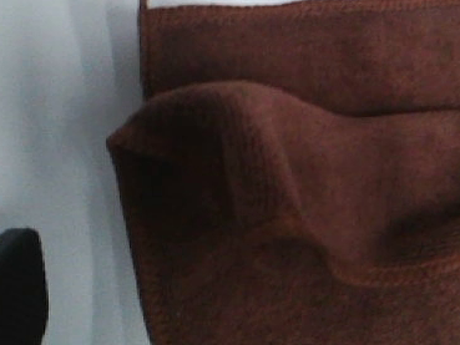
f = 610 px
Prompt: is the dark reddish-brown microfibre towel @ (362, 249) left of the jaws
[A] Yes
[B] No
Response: [B] No

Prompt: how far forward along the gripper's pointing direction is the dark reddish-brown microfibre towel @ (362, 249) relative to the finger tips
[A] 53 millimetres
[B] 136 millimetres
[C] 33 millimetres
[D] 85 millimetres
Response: [A] 53 millimetres

